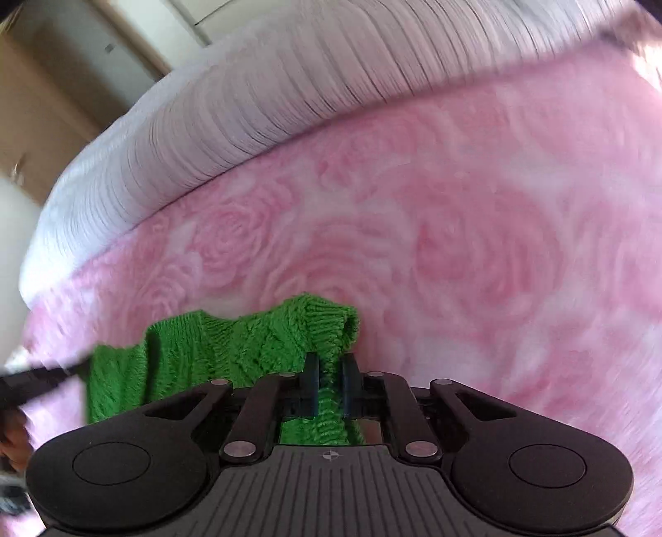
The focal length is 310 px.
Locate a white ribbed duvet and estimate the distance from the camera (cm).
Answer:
[232, 108], 24.1 cm

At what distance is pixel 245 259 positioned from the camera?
0.233 meters

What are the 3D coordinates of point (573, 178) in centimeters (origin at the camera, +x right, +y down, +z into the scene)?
(15.1, -6.7, 13.8)

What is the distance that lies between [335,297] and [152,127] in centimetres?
29.5

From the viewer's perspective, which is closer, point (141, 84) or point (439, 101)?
point (439, 101)

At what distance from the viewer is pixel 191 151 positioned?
0.895ft

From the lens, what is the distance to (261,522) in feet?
0.124

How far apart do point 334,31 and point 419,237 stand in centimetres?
19.2

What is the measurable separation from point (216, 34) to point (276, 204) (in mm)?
1635

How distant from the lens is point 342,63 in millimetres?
203

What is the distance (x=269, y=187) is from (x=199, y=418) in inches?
8.99

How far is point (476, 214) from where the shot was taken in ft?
0.528

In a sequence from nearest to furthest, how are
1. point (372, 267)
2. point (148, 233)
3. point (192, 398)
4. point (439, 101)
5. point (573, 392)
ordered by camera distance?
point (192, 398) → point (573, 392) → point (372, 267) → point (439, 101) → point (148, 233)

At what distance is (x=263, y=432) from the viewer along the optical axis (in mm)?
63

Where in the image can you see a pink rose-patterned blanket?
[455,231]

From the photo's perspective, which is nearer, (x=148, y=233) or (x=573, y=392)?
(x=573, y=392)

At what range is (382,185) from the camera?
202mm

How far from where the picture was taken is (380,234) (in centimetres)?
18.6

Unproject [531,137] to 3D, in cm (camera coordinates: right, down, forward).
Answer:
(14.1, -10.4, 16.3)
